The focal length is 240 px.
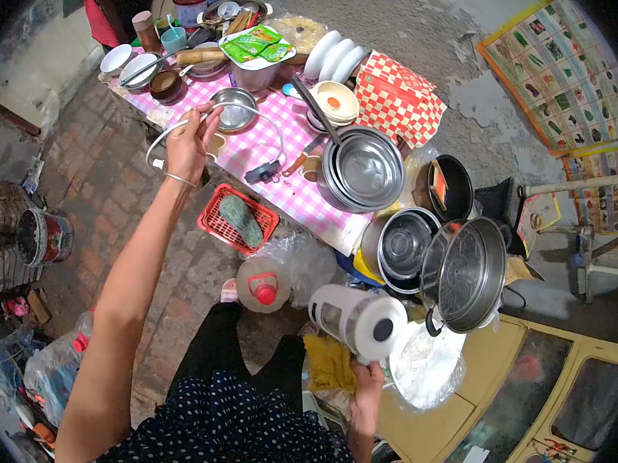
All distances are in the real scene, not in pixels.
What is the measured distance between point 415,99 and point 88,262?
1.693 meters

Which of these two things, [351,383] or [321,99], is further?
[321,99]

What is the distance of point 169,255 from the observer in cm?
110.8

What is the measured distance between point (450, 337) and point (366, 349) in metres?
0.682

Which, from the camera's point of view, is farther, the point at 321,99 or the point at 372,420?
the point at 321,99

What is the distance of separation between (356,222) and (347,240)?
0.211 ft

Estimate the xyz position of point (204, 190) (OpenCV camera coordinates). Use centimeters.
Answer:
(-53.6, -21.3, 112.9)

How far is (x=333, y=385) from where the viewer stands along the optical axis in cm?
33.6

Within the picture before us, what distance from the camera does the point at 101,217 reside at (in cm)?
95.0

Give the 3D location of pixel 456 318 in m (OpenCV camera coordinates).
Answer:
(0.489, 0.281, 0.636)

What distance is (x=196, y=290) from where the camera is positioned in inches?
44.21

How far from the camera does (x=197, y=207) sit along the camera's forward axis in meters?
1.136

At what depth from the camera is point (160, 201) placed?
28.3 cm

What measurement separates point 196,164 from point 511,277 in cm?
108.4

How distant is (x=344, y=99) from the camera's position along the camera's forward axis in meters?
0.600

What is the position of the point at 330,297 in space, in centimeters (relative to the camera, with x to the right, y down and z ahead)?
(3.8, 11.9, 41.7)

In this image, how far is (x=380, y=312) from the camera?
1.059 feet

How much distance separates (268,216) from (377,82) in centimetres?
76.9

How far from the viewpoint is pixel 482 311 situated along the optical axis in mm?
649

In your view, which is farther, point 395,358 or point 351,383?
point 395,358

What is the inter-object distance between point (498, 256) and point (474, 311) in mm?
209
